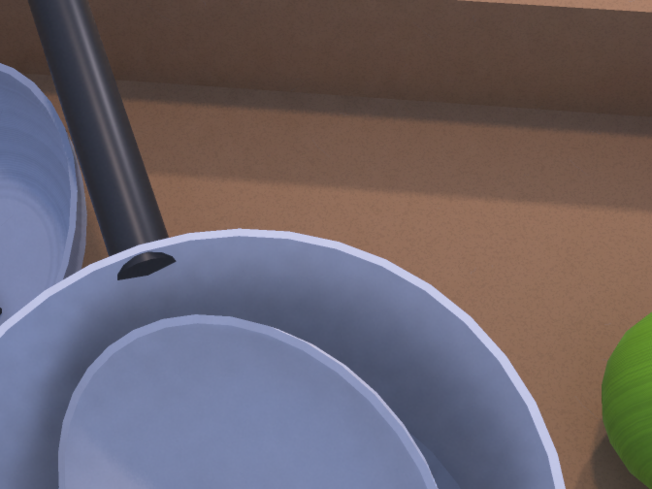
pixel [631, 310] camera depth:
469 millimetres
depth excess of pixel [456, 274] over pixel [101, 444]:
96 millimetres
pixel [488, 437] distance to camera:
367 millimetres
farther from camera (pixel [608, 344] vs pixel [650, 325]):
Pixel [608, 344]
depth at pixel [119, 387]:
374 millimetres
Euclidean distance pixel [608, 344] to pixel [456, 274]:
74 millimetres
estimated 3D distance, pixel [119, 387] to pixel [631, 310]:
233 millimetres
